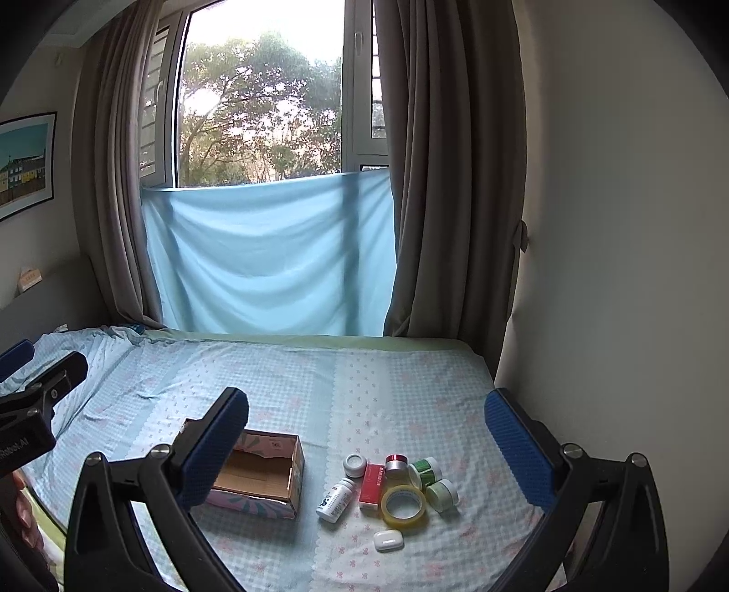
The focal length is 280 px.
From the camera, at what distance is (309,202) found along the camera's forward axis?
108.2 cm

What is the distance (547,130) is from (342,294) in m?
1.07

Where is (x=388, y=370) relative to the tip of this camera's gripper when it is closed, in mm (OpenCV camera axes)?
(77, 160, 786)

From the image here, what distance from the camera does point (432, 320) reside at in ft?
3.53

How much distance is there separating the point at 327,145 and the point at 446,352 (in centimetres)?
95.7

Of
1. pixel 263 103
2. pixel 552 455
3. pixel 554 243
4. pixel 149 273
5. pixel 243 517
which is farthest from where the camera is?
pixel 149 273

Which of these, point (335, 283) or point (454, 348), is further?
point (335, 283)

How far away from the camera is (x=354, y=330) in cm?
134.6

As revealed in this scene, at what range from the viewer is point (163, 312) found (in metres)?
1.31

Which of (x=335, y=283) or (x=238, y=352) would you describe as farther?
(x=335, y=283)

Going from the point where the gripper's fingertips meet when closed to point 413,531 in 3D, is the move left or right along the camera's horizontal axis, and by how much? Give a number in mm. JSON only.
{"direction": "right", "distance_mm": 100}

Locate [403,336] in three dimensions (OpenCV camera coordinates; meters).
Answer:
(0.153, 0.099, 1.130)

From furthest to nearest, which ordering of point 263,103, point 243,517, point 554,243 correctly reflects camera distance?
point 263,103, point 554,243, point 243,517

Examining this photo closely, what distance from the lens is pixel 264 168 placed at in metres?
1.04

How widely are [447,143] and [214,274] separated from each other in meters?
1.16

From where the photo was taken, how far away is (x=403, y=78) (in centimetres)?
69.5

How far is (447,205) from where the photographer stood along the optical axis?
0.86 m

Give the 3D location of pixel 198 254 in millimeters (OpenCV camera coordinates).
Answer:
(-811, -280, 1171)

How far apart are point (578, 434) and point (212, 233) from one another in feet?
5.20

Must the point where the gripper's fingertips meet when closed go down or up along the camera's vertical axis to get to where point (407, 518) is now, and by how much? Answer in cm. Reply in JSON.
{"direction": "down", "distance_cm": 40.6}

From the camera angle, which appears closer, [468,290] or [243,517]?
[243,517]

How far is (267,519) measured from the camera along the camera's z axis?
45.7cm

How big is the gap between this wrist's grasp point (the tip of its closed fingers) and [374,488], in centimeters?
52.0

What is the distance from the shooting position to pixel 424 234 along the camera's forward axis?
89.6 cm

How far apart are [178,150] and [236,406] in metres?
1.49

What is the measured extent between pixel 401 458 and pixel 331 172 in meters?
1.06

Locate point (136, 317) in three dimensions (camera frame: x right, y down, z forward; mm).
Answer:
(-1164, 29, 1073)
